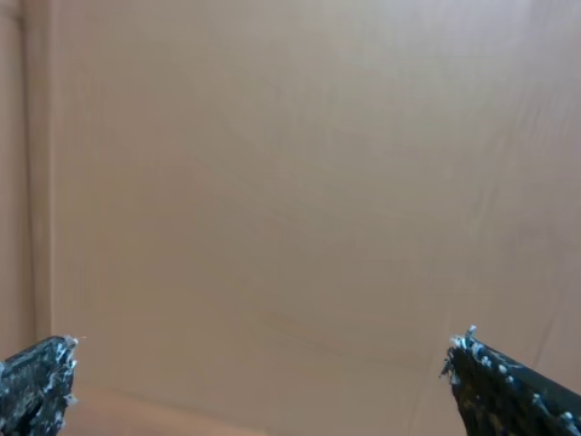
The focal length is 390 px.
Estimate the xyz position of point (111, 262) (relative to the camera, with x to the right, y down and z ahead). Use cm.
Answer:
(-31.3, 7.7, 66.8)

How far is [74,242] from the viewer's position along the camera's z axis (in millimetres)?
671

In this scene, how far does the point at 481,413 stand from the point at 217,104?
1.837 ft

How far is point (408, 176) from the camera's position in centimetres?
56.7

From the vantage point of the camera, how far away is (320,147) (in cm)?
57.6

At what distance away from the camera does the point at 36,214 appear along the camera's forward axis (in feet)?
2.20

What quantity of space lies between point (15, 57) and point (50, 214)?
260 mm

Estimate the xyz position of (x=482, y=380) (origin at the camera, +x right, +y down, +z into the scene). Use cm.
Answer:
(4.1, 3.5, 8.6)

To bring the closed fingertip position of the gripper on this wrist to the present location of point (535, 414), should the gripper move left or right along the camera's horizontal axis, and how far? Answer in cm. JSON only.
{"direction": "right", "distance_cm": 5.0}

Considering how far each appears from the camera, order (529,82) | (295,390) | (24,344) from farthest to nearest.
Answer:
(24,344) → (295,390) → (529,82)

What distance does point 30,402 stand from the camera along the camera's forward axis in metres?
0.08

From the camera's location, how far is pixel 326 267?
2.018 feet

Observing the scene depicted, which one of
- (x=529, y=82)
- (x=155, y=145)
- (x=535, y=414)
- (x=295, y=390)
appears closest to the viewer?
(x=535, y=414)

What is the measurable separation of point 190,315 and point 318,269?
239 mm

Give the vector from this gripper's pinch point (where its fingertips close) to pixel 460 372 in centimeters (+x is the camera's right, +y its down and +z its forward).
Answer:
(4.7, 0.3, 0.1)

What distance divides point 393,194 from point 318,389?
350mm

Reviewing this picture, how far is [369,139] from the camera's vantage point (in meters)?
0.56

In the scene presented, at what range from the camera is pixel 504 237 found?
568 mm

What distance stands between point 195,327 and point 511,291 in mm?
498

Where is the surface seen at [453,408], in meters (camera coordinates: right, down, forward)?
(0.258, 0.303, 0.638)

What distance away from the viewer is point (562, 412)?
0.213 ft

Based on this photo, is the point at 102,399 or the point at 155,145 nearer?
the point at 155,145

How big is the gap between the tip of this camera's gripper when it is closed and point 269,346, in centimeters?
59.5

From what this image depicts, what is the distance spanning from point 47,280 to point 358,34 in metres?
0.67

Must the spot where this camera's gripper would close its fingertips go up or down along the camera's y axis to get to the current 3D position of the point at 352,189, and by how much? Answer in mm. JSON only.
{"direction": "up", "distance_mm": 75}

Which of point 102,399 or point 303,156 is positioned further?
point 102,399

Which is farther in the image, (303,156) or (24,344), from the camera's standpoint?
(24,344)
